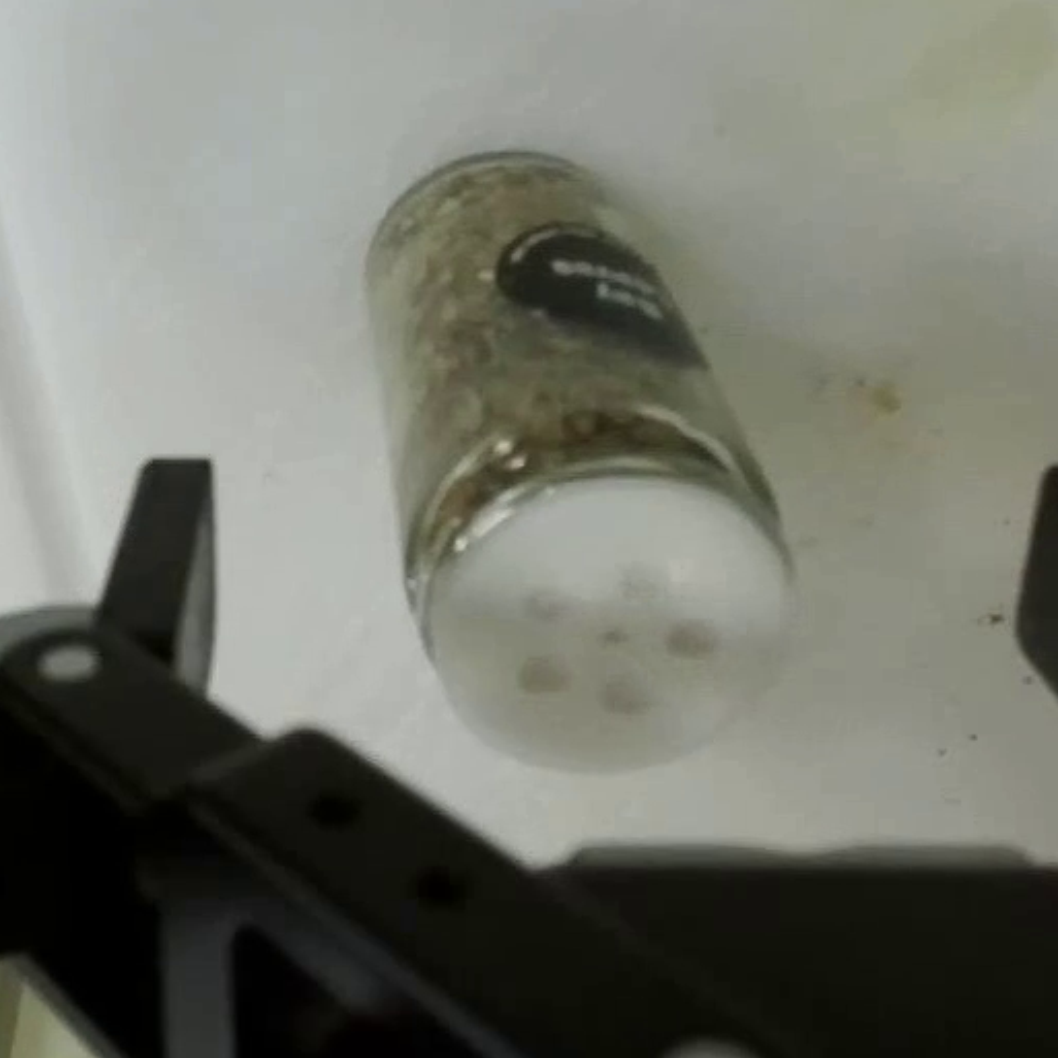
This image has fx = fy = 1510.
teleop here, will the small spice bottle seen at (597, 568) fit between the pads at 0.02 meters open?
No
